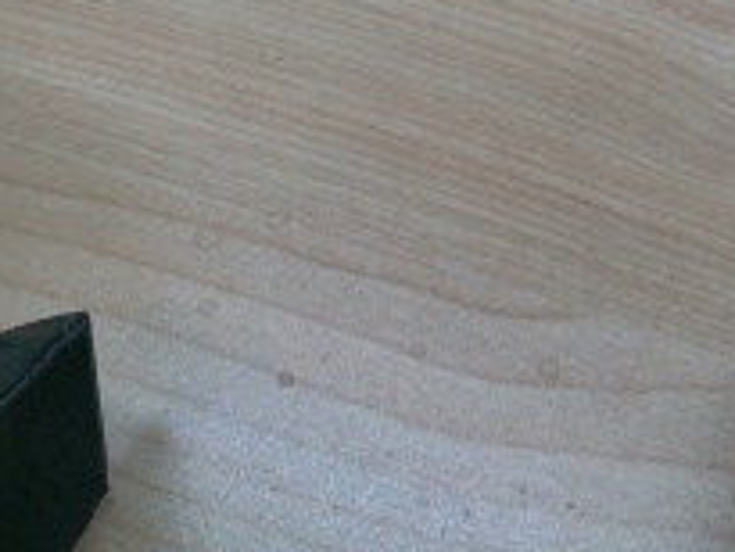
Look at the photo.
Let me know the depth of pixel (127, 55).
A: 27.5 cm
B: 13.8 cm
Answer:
B
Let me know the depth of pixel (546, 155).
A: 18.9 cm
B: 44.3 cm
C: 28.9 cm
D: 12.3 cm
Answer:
D
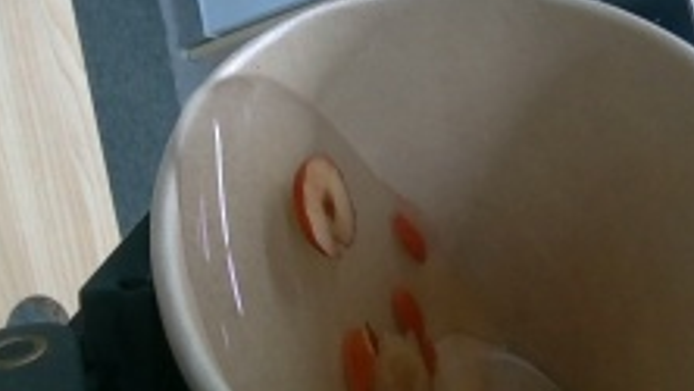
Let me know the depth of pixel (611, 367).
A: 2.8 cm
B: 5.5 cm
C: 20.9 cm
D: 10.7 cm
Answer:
D
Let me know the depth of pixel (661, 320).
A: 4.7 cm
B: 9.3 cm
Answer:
B
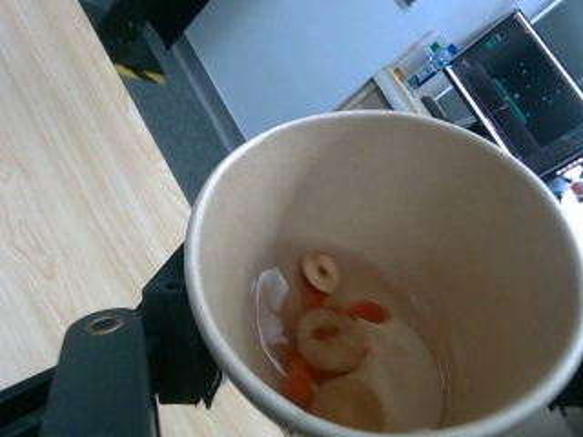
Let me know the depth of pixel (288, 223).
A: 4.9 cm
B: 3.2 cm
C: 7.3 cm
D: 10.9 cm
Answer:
D
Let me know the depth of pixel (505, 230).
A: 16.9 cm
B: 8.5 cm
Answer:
B
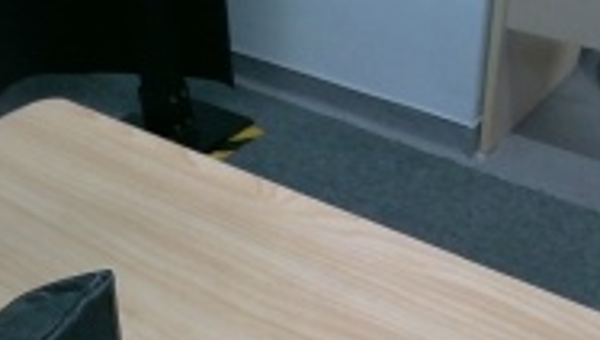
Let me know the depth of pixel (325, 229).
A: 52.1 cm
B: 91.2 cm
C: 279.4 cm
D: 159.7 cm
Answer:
A
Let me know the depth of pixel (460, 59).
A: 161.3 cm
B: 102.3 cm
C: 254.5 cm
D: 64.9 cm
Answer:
A
